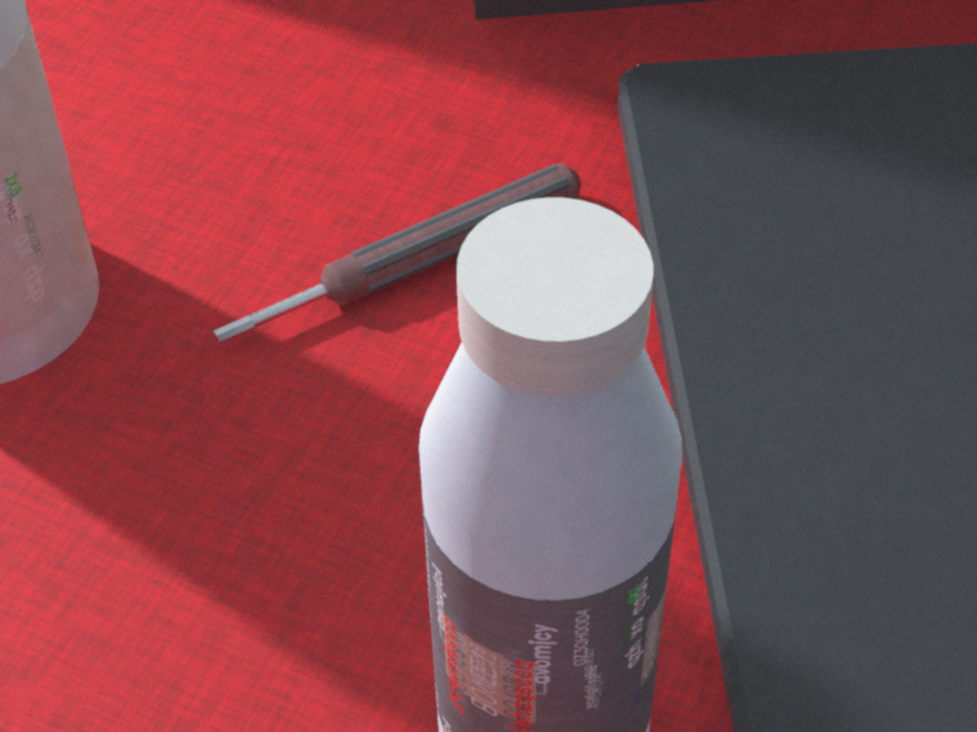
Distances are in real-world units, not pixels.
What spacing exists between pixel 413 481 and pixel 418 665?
0.051 m

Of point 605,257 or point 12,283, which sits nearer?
point 605,257

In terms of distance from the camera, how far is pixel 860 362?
0.430 m

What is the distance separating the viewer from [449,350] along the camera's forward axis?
17.73 inches

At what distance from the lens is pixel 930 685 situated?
37.3 cm

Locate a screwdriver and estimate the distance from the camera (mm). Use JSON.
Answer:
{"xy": [412, 248], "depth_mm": 458}

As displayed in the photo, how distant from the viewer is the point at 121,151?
49.9cm

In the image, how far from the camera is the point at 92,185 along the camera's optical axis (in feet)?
1.609

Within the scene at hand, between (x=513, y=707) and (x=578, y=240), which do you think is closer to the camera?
(x=578, y=240)

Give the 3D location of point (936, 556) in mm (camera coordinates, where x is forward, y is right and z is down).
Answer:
(394, 100, 42)

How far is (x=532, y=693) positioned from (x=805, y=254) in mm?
173

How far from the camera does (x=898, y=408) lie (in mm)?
421

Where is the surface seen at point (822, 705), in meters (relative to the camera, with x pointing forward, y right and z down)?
(0.370, 0.070, 0.071)

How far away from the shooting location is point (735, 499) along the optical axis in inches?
15.93

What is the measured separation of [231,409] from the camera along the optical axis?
1.439ft

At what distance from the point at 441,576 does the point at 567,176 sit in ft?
0.607

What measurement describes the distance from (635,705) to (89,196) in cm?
22.9

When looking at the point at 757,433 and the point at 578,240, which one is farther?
the point at 757,433
